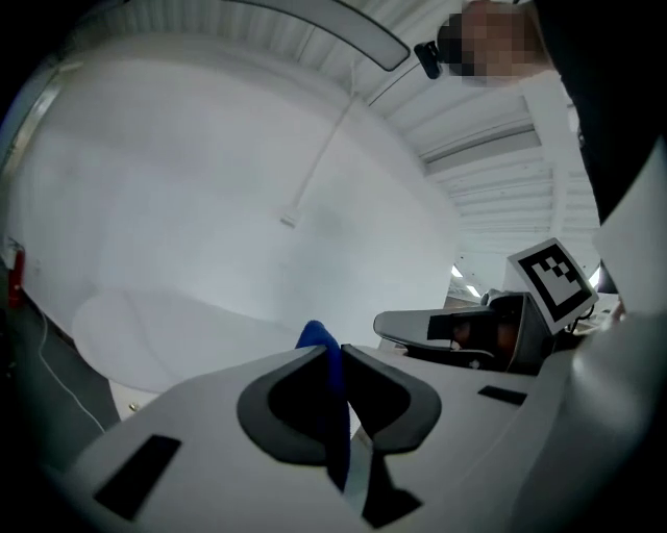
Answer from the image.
(1) What's the spatial distance between pixel (290, 306) and the blue cloth seen at (316, 336)? (in inches)
Solution: It's about 33.3 inches.
(2) Tell me how far it is between pixel (335, 311) and pixel (319, 284). (in inches)
Solution: Close to 8.9 inches.
(3) Is the blue cloth seen at (316, 336) more than 3 inches from where the picture was taken? True or false?
Solution: true
(4) Camera distance of pixel (290, 158)? (in inches)
Solution: The camera is 32.0 inches from pixel (290, 158).
(5) how far pixel (290, 158) from pixel (439, 173)
(in inches)
Solution: Approximately 54.7 inches.
(6) Pixel (439, 173) is it farther from camera than pixel (249, 258)? True or false?
Solution: true
(7) From the viewpoint of this shot, is pixel (335, 311) under 32 inches away? True or false?
Solution: false
(8) Pixel (319, 284) is how far from the camera? (in inches)
Solution: Maybe 38.3 inches.
